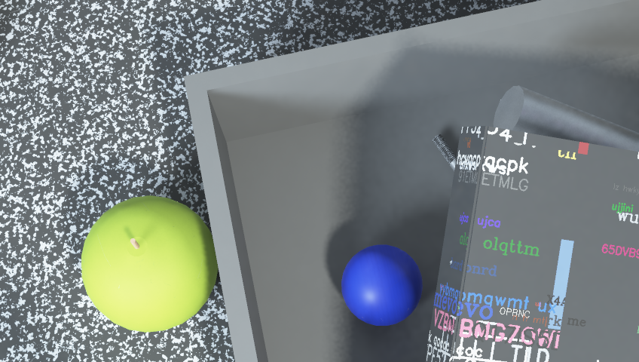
- The ball at pixel (x=381, y=285) to the spot at (x=362, y=130), how far? Reply in plain English.
- The direct distance between the ball at pixel (x=381, y=285) and the spot at (x=362, y=130) works out to 10.7 cm.
- please estimate depth for the spot at (x=371, y=302)
Reply in plain English.
- From the viewpoint of this photo, the spot at (x=371, y=302) is 58.1 cm away.
- Which is closer to where the photo was taken from, the spot at (x=91, y=127) or the spot at (x=119, y=302)? Reply in plain English.
- In the depth comparison of the spot at (x=91, y=127) and the spot at (x=119, y=302), the closer one is the spot at (x=119, y=302).
- Looking at this photo, what's the depth of the ball at pixel (x=381, y=285)? Reply in plain English.
- The z-distance from the camera to the ball at pixel (x=381, y=285) is 57.9 cm.
